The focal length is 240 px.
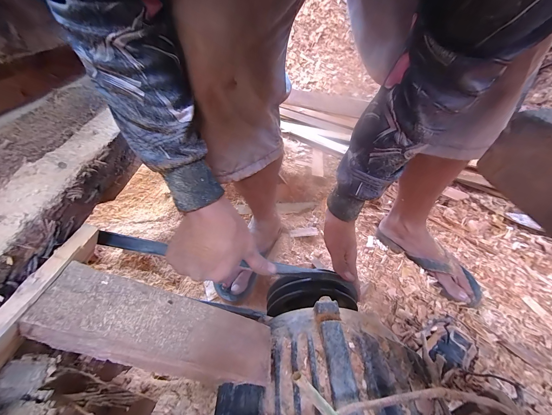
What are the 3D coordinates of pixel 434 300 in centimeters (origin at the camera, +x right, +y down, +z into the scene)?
(33.1, 19.3, 49.6)

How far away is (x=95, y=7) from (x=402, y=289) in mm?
622

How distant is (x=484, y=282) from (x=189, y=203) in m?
0.692

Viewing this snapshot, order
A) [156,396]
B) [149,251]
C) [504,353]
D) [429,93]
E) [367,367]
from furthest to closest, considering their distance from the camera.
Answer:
[504,353]
[156,396]
[149,251]
[429,93]
[367,367]

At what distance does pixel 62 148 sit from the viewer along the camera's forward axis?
236mm

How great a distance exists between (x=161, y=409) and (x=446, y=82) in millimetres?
535

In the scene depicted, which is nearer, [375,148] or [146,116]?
[146,116]

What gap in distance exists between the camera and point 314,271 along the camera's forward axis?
35.7 centimetres

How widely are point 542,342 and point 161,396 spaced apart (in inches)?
26.82

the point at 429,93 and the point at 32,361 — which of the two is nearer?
the point at 32,361

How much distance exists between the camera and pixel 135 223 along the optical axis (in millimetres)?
828

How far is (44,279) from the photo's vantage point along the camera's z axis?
0.178m

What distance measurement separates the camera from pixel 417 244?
0.562m

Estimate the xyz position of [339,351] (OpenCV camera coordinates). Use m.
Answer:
(0.063, 0.143, 0.236)

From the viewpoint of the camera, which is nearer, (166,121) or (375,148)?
(166,121)

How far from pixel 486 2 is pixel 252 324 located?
1.151 ft

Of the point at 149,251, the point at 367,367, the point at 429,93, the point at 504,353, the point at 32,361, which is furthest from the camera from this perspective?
the point at 504,353

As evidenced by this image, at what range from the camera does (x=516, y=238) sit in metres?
0.672

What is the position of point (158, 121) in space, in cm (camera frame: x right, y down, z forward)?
(-11.6, -8.5, 23.6)

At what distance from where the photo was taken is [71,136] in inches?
9.89

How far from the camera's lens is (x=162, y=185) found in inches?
38.05

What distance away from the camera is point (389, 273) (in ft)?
1.773

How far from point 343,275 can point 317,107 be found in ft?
3.534
